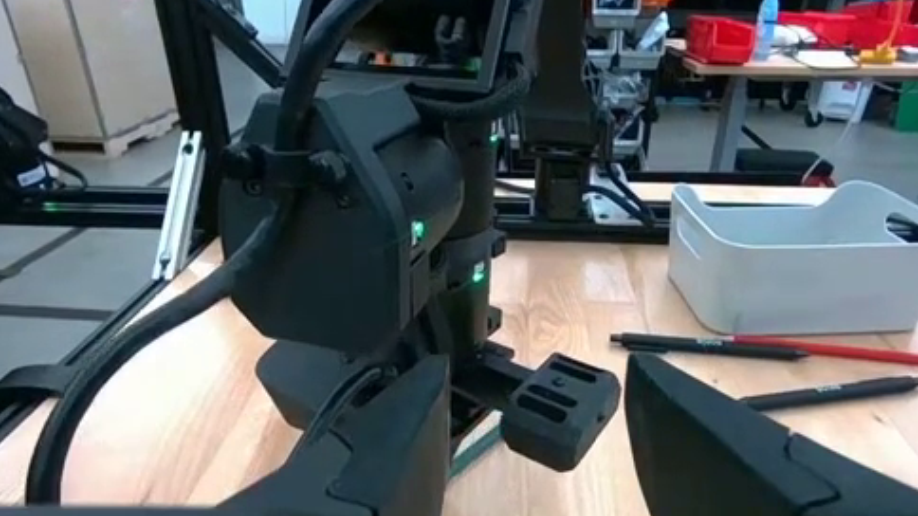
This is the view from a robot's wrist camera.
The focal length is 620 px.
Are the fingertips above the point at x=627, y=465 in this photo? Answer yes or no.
yes
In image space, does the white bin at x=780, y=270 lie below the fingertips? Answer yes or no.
no
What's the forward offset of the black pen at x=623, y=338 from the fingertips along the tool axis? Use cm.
32.6 centimetres
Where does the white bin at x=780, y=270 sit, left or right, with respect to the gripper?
right
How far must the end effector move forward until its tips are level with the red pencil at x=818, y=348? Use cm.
31.3 centimetres
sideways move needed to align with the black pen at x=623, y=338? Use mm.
100 millimetres right
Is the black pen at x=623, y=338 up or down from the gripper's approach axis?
down
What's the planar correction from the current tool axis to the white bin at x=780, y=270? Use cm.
21.0 centimetres right, 9.8 centimetres down
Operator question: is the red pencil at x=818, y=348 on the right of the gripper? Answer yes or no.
yes
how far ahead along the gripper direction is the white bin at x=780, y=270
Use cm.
32.3 centimetres
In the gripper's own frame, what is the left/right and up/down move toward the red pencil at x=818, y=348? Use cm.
24.4 centimetres right, 15.6 centimetres down
